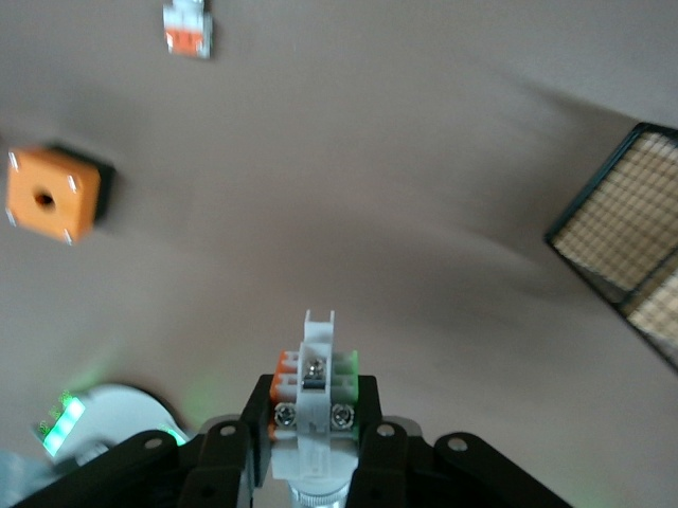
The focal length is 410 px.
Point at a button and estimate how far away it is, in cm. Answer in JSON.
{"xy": [315, 416], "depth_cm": 13.0}
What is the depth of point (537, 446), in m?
0.656
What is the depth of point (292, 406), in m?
0.134
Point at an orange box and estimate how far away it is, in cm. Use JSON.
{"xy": [53, 195], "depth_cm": 42.1}
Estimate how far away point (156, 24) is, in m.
0.401
